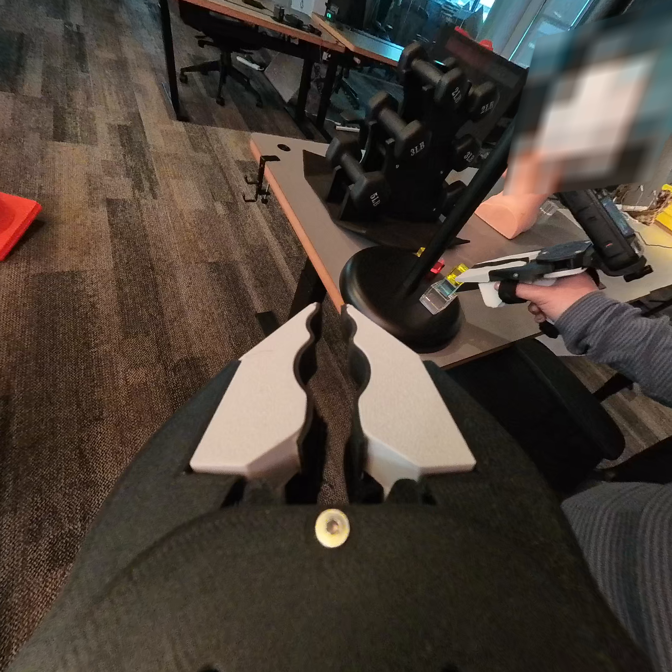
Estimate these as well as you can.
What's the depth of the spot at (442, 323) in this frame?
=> approx. 0.493 m
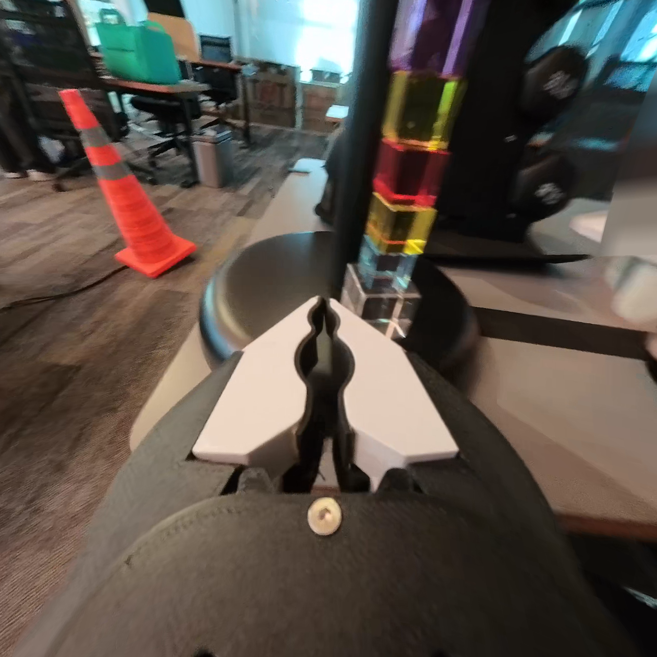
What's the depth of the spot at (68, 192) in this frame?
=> approx. 2.082 m
